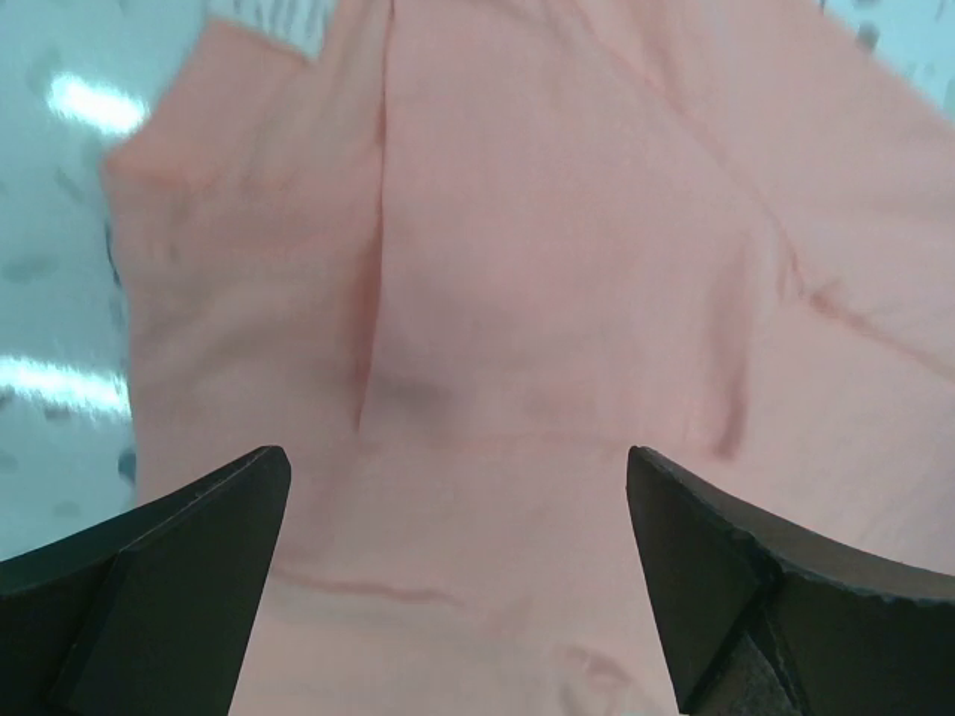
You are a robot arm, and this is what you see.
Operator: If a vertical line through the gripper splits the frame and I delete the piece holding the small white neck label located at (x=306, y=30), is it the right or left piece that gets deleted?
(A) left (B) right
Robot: (A) left
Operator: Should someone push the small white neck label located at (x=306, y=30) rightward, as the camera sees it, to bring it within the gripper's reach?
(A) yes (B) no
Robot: (A) yes
